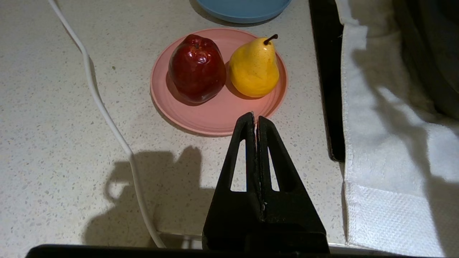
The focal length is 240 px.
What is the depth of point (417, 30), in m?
0.34
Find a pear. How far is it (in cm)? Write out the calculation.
Location: (254, 67)
Opposite edges: (248, 42), (258, 97)
Span in the image = sqrt((258 - 248)^2 + (97 - 42)^2) = 56 px
Actual span: about 7.4 cm
Distance = focal length * actual span / span in the image = 240 * 7.4 / 56 = 31.7 cm
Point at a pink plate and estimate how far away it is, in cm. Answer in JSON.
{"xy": [215, 118], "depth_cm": 32.5}
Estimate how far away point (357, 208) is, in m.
0.28
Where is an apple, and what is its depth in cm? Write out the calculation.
Location: (197, 68)
Opposite edges: (181, 42), (213, 96)
Span in the image = sqrt((213 - 181)^2 + (96 - 42)^2) = 63 px
Actual span: about 7.8 cm
Distance = focal length * actual span / span in the image = 240 * 7.8 / 63 = 29.7 cm
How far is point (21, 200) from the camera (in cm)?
26.8
